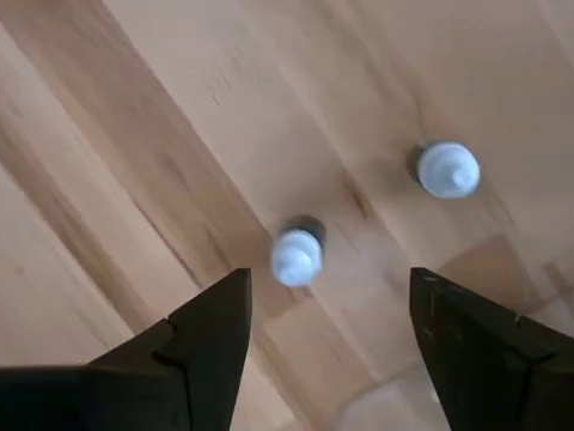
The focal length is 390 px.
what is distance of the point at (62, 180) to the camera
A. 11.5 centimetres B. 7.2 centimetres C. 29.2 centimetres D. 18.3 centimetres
D
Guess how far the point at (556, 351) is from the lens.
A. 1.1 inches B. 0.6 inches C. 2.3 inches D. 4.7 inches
C
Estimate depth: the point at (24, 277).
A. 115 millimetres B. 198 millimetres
B
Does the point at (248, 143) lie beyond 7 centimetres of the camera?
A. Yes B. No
A
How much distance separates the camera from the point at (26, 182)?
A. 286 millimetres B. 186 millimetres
B
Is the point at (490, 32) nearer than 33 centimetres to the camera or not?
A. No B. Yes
B
